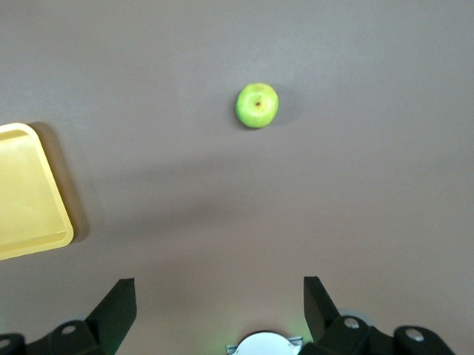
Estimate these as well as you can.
find the forward offset of the apple from the fingertips along the gripper's axis
In inches, please. Leave out the unit.
Answer:
13.9
Is the apple left or right of the gripper, and by how much? In inches, please. Leave out the unit. Count right as positive.
Answer:
+1.8
